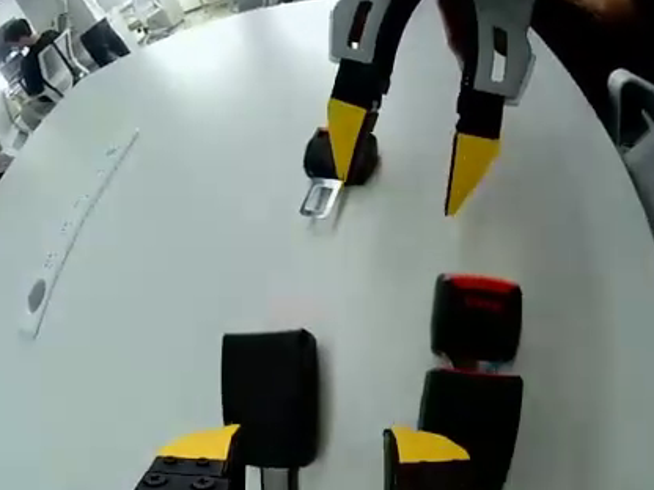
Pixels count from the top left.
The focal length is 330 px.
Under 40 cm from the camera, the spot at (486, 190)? yes
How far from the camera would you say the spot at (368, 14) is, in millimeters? 138 mm
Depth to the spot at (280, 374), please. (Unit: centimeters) 15.3 cm
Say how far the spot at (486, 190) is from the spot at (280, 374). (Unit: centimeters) 18.8 cm
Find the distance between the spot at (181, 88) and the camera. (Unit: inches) 15.7 in
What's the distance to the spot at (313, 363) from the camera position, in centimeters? 16.6 cm
